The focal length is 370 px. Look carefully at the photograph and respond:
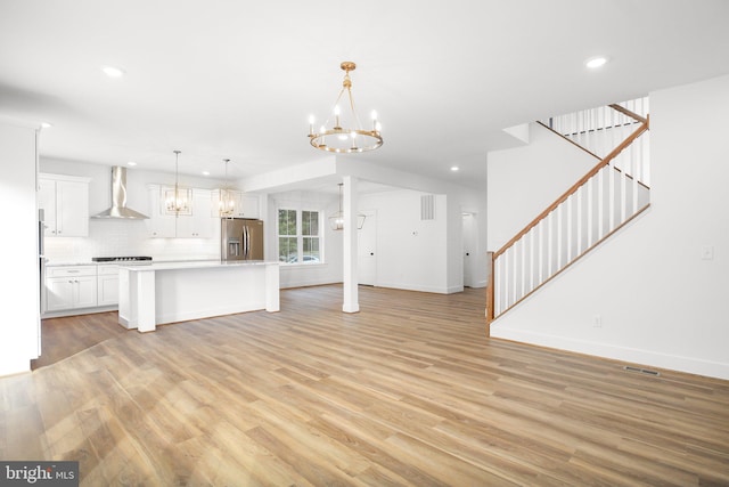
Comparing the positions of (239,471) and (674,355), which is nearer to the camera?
(239,471)

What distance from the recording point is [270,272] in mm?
6785

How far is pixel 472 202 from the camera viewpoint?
10125mm

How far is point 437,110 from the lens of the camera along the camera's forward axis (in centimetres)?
431

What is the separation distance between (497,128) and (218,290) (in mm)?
5119

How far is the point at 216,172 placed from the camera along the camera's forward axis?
8070mm

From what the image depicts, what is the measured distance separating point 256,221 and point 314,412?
6869 millimetres

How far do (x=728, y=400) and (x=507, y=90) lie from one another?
10.7ft

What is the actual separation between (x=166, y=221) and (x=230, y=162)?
213 cm

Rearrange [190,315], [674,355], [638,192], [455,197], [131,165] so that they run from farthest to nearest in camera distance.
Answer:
[455,197] → [131,165] → [190,315] → [638,192] → [674,355]

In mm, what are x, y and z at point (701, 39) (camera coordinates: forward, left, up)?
(2848, -2614, 1583)

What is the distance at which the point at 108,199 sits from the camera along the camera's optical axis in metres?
7.27

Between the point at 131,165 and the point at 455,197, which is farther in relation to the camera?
the point at 455,197

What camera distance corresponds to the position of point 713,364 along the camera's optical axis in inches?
135

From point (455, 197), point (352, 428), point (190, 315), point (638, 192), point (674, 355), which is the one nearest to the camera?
point (352, 428)

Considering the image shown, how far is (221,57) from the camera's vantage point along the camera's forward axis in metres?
3.09

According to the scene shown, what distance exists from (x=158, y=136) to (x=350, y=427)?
492 centimetres

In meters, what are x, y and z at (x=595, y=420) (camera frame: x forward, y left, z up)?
(2.60, -1.63, -1.25)

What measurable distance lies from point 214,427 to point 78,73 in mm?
3350

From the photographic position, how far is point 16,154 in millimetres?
3607

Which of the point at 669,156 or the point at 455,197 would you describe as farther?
the point at 455,197

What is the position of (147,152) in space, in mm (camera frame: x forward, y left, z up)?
(6254, 3701, 1554)

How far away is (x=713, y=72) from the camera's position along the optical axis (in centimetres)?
341
